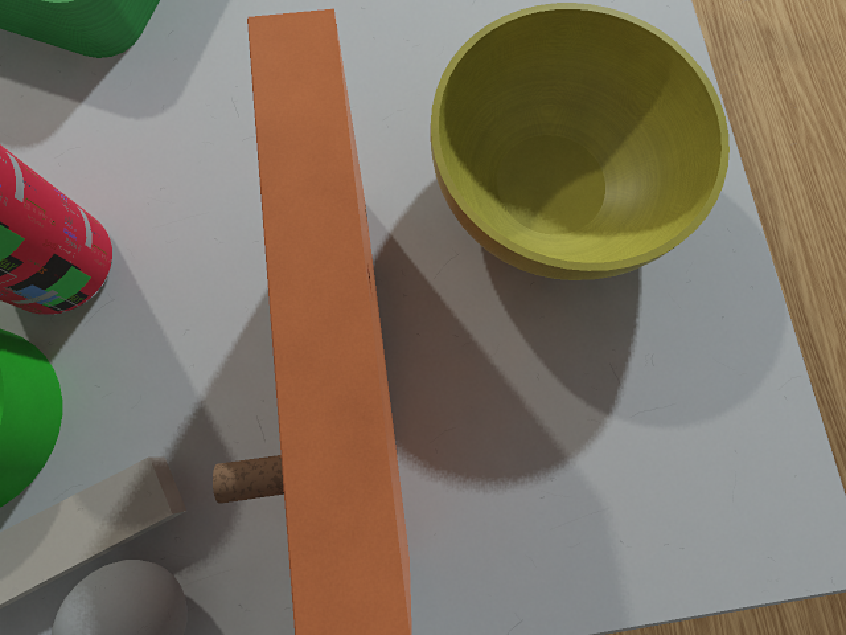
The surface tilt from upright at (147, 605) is 39°.
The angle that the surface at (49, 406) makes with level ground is 90°.
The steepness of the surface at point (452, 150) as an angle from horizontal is 55°.
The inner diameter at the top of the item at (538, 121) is 5.9 in.
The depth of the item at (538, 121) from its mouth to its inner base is 2.4 in.
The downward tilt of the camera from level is 76°.
